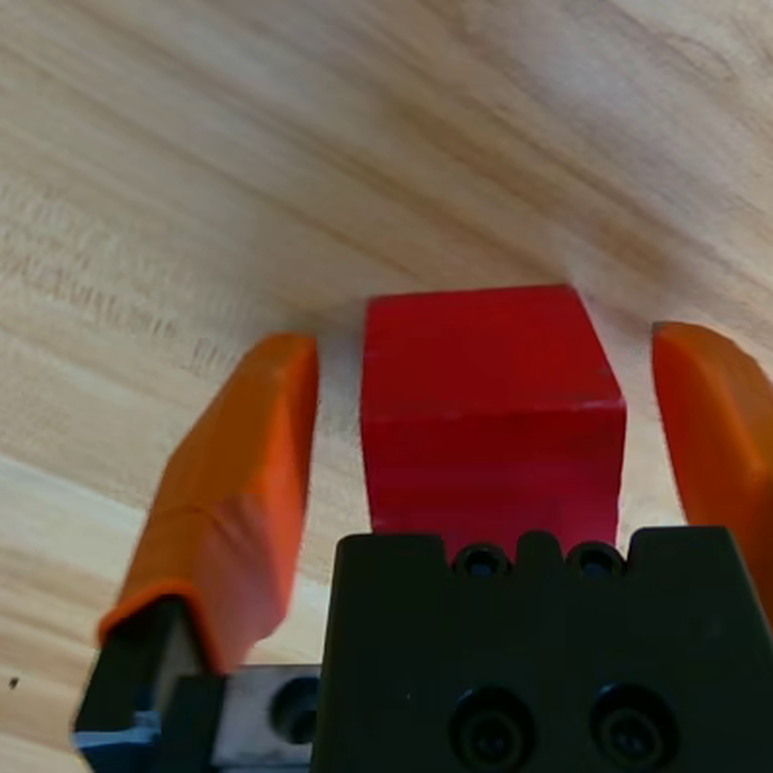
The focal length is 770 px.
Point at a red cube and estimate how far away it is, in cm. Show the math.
Pixel: (494, 408)
Edge pixels: (361, 431), (625, 414)
Apparent size = √((625 - 361)² + (431 - 414)²) = 265 px
Physical size ≈ 3.9 cm
Distance from the camera = focal length × physical size / apparent size = 770 × 3.9 / 265 = 11.3 cm
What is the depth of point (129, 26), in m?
0.12
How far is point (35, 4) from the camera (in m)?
0.12
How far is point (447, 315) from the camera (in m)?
0.14
